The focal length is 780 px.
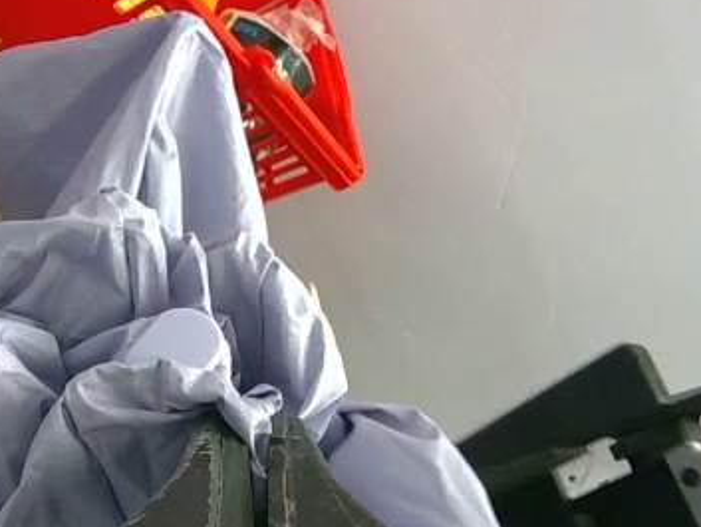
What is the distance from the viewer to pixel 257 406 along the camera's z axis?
13.2cm

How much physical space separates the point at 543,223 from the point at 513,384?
0.566 ft

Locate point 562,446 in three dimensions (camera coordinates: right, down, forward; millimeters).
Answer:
(67, 58, 249)

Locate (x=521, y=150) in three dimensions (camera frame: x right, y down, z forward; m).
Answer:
(0.164, -0.109, 0.787)

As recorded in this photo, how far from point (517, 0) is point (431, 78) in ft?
0.335

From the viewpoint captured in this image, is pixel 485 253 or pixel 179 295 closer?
pixel 179 295

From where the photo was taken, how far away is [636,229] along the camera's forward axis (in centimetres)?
78.0

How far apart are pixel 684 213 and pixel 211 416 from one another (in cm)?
72.5

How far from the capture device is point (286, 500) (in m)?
0.092

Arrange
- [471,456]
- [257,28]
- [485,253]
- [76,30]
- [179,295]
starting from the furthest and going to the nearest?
1. [485,253]
2. [257,28]
3. [76,30]
4. [471,456]
5. [179,295]

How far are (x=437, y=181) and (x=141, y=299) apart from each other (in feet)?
2.194

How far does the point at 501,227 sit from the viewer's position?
2.641ft

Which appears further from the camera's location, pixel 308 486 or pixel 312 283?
pixel 312 283

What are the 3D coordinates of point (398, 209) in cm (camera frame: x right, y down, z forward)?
(4.8, -5.4, 82.3)

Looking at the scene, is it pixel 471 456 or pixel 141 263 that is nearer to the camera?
pixel 141 263

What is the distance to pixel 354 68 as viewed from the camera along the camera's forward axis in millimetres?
803

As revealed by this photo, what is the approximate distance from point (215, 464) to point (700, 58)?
2.436ft

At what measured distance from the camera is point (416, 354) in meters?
0.855

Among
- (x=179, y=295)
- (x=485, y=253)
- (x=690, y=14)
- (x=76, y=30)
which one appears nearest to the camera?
(x=179, y=295)

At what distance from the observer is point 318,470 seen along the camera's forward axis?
0.341ft

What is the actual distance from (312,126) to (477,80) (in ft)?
0.886

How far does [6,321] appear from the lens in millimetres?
158

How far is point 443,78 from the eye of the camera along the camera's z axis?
0.788 metres
